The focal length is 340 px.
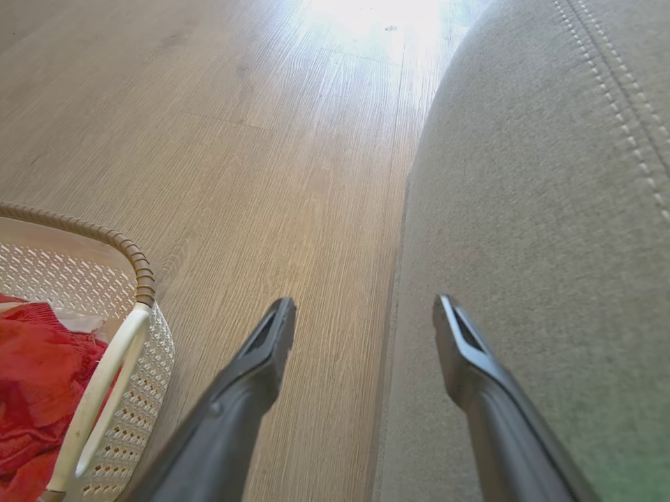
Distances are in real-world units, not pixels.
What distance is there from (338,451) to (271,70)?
0.694 m

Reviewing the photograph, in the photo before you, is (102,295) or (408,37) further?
(408,37)

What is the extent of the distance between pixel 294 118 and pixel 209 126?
14.8cm

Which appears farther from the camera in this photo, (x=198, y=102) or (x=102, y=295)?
(x=198, y=102)

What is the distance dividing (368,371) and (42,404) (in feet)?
0.939

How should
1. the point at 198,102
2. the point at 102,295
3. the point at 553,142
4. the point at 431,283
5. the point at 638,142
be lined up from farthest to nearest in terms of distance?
the point at 198,102 → the point at 102,295 → the point at 431,283 → the point at 553,142 → the point at 638,142

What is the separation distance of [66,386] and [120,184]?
33.6 centimetres

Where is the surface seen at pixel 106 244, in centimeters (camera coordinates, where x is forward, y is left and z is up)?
(27.3, 17.3, 0.5)

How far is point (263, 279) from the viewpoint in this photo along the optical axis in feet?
1.481

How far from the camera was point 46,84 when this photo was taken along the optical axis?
65.3cm

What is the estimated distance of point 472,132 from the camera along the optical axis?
0.702ft

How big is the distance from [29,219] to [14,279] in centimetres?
9.5

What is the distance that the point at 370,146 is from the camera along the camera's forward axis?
2.003 ft

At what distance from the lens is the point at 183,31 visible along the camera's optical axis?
789mm

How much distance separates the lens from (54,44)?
0.731m

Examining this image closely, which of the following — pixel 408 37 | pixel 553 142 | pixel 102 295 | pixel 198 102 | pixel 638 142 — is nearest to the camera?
pixel 638 142

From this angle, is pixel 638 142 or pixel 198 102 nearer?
pixel 638 142

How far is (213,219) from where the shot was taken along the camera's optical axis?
498mm

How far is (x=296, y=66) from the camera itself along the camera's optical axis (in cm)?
73.3

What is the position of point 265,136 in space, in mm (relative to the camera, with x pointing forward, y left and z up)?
(603, 118, 196)

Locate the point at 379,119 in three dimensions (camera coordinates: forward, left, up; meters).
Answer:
(0.654, -0.085, 0.250)

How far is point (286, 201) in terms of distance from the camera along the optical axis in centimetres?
52.6

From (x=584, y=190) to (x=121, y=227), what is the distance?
0.522 metres
